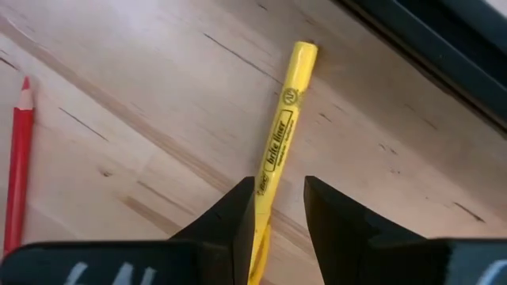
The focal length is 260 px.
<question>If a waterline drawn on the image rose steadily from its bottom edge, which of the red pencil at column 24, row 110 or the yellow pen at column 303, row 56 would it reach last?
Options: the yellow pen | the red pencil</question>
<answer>the yellow pen</answer>
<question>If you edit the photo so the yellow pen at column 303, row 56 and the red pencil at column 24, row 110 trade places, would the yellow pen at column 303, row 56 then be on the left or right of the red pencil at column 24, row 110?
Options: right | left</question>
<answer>left</answer>
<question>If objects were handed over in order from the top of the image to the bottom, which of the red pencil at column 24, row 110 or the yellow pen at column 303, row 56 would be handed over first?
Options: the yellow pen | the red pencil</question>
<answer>the yellow pen</answer>
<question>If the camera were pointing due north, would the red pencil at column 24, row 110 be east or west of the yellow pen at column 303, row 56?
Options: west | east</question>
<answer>west</answer>
